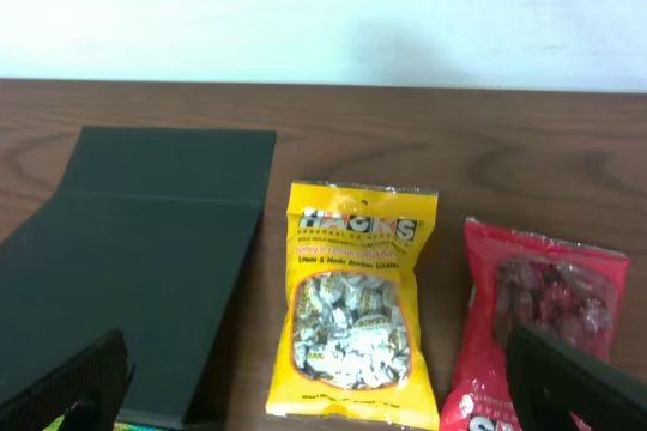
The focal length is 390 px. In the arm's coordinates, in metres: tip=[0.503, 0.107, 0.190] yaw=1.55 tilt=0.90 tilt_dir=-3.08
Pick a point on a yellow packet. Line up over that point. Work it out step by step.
Yellow packet: pixel (350, 369)
Spot straight below the gripper: (340, 390)
Gap right in the picture ≈ 0.007 m
Gap up in the picture ≈ 0.012 m
Picture right, in the arm's axes = (cos(yaw), sin(yaw)) = (cos(1.55), sin(1.55)) = (0.021, 1.000)
Picture up, in the arm's axes = (-sin(yaw), cos(yaw)) = (-1.000, 0.021)
Move = gap right × picture right + gap up × picture up = 0.007 × (0.021, 1.000) + 0.012 × (-1.000, 0.021) = (-0.012, 0.007) m
Target = tip + move = (0.503, 0.107) + (-0.012, 0.007) = (0.491, 0.114) m
Distance to move = √((-0.012)² + 0.007²) = 0.014 m
Lined up before the move (within 0.02 m)? 0.014 < 0.02, so yes
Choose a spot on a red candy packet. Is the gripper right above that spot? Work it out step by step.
Red candy packet: pixel (549, 281)
Spot straight below the gripper: (340, 390)
Gap right in the picture ≈ 0.143 m
Gap up in the picture ≈ 0.066 m
Picture right, in the arm's axes = (cos(yaw), sin(yaw)) = (cos(1.55), sin(1.55)) = (0.021, 1.000)
Picture up, in the arm's axes = (-sin(yaw), cos(yaw)) = (-1.000, 0.021)
Move = gap right × picture right + gap up × picture up = 0.143 × (0.021, 1.000) + 0.066 × (-1.000, 0.021) = (-0.063, 0.144) m
Target = tip + move = (0.503, 0.107) + (-0.063, 0.144) = (0.440, 0.251) m
Distance to move = √((-0.063)² + 0.144²) = 0.157 m
Lined up (within 0.02 m)? 0.157 ≥ 0.02, so no
